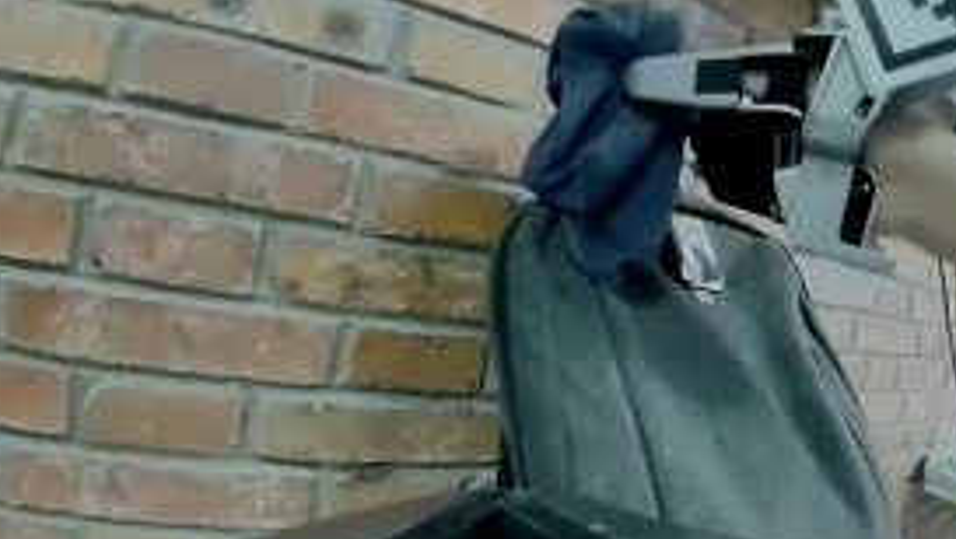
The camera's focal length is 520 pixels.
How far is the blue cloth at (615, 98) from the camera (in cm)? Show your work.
Actual span ≈ 16.9 cm
Edge pixels: (582, 272), (634, 4)
Span in pixels = √((634 - 582)² + (272 - 4)²) = 273 px
Distance from the camera = focal length × actual span / span in pixels = 520 × 16.9 / 273 = 32.2 cm
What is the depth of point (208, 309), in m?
0.332
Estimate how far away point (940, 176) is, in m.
0.213
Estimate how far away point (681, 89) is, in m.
0.275
